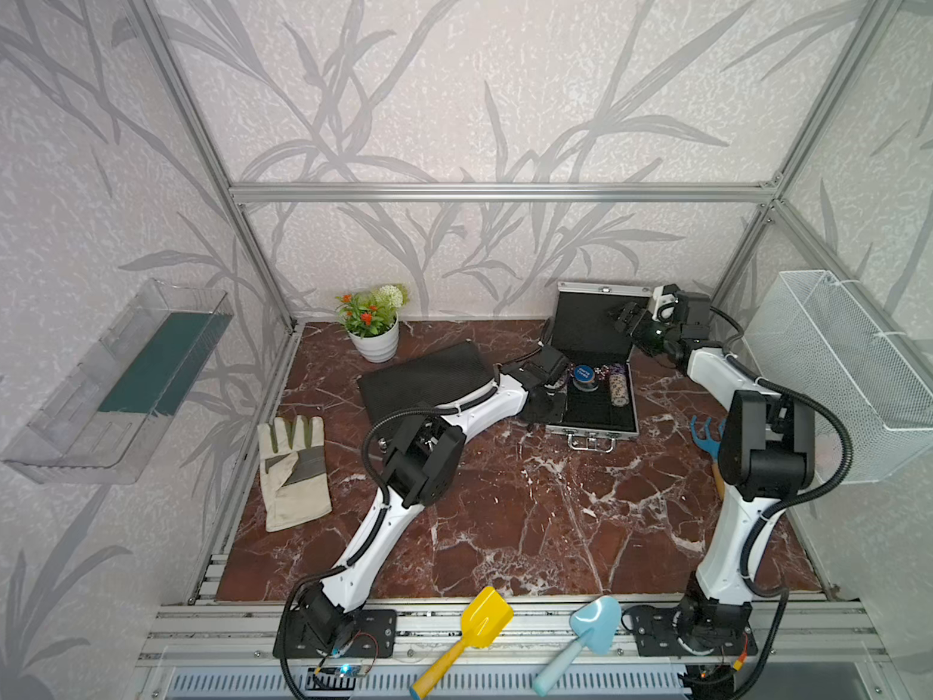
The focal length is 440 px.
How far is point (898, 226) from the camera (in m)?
0.713
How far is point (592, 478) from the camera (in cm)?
93.7
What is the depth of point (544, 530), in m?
0.863
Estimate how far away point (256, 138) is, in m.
0.886
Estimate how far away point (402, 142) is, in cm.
89.9
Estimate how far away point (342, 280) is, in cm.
116.7
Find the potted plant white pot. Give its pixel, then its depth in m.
(370, 317), 1.023 m
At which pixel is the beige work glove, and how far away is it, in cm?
(293, 473), 92.8 cm
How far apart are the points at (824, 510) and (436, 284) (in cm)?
100.4
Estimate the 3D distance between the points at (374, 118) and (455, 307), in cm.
52.2
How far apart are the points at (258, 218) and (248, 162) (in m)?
0.132
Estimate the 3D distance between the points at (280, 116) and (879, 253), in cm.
111.4
